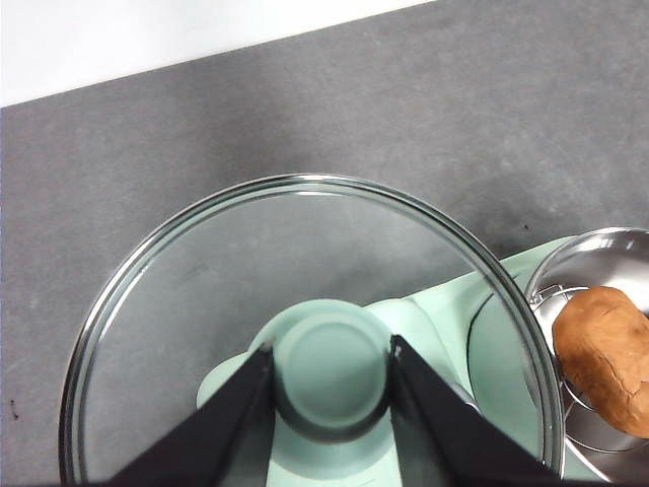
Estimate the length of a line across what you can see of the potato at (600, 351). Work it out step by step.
True size ≈ 7.8 cm
Endpoints: (600, 286), (600, 415)
Size in the image = 415 − 286 = 129 px
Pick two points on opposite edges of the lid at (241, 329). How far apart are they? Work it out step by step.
True size ≈ 15.1 cm
Endpoints: (80, 335), (533, 319)
Size in the image = √((533 − 80)² + (335 − 319)²) = 453 px
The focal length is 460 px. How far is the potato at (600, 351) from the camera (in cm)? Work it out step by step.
Distance from the camera = focal length × true size / size in the image = 460 × 7.8 / 129 = 27.8 cm
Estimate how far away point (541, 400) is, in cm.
15.2
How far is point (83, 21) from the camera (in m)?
0.392
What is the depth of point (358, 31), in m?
0.512
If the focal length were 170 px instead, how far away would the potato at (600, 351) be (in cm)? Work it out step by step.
Distance from the camera = focal length × true size / size in the image = 170 × 7.8 / 129 = 10.3 cm
